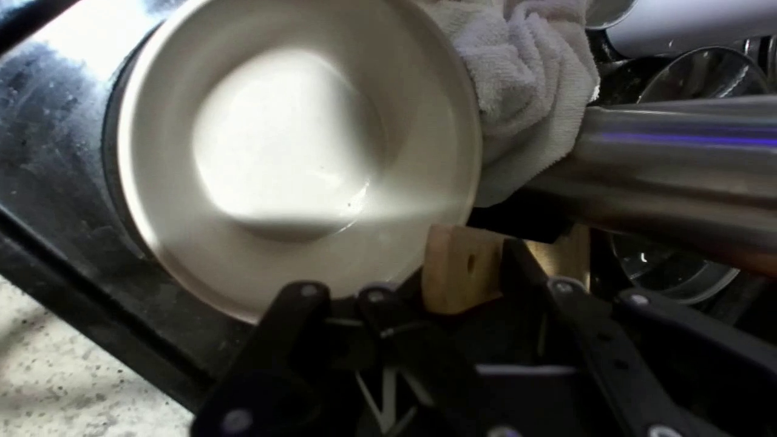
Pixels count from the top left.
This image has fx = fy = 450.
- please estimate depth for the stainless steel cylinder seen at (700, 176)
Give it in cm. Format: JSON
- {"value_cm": 20.2}
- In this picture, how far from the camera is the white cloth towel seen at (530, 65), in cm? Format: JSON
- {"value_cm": 22.0}
